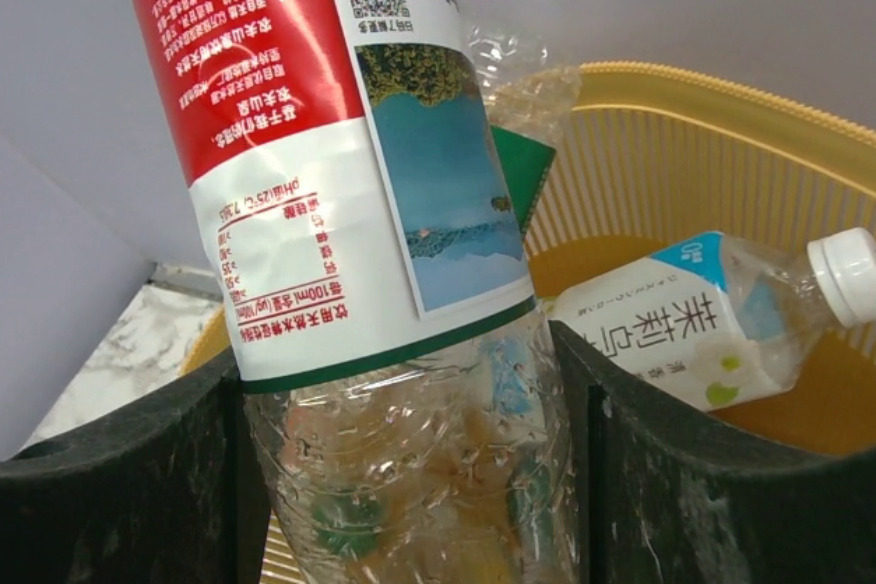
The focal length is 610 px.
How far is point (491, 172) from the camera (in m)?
0.11
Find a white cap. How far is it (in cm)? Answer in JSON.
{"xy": [851, 268], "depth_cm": 18.3}
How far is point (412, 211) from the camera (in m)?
0.09
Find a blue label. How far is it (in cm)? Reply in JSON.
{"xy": [696, 254], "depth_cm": 20.7}
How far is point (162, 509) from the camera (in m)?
0.08
